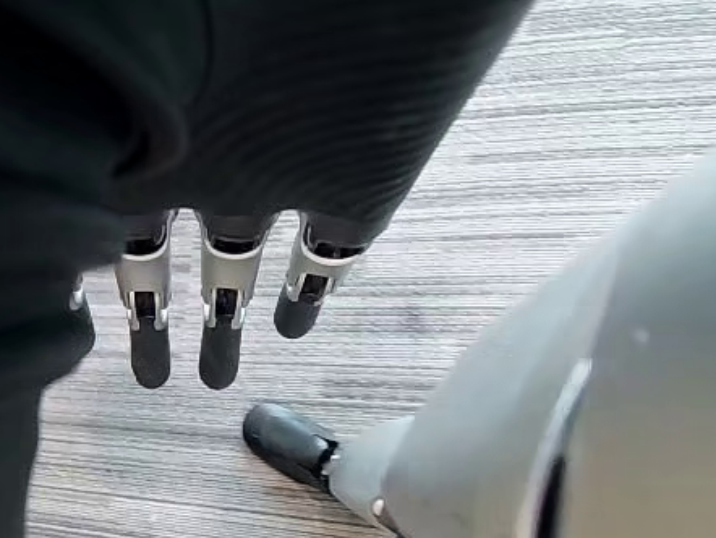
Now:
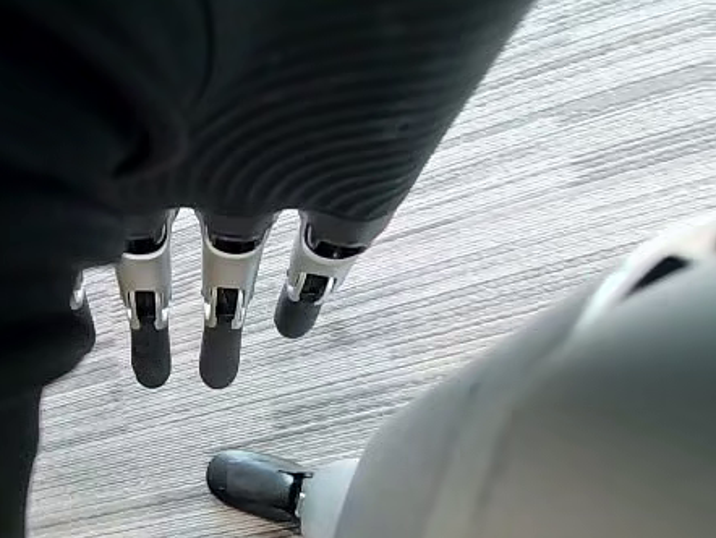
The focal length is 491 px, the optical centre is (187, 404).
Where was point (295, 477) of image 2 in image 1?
[329, 443]
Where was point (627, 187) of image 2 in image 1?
out of view
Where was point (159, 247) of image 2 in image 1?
on the gripper
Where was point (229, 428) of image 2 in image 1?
[277, 383]
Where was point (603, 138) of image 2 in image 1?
out of view
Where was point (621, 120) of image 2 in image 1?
out of view
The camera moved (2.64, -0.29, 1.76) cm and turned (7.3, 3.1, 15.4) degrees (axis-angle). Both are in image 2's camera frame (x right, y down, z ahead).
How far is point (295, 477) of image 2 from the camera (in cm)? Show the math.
Same point in image 1: (329, 443)
Lens distortion: small
With the camera's turn undone = (329, 443) rotated by (-7.3, -3.1, -15.4) degrees = (316, 469)
Disparity in x = 316 - 295 = 21 px
Pixels from centre = 316 - 187 = 129 px
Depth = (focal length * move right - pixels from centre * move ahead) / disparity = (491 * 2.64 - 129 * 1.76) / 21 = (1296.24 - 227.04) / 21 = 1069.2 / 21 = 50.9 cm
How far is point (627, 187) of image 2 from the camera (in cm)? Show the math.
Same point in image 1: out of view, so can't triangulate
Estimated depth ~ 48.6 cm
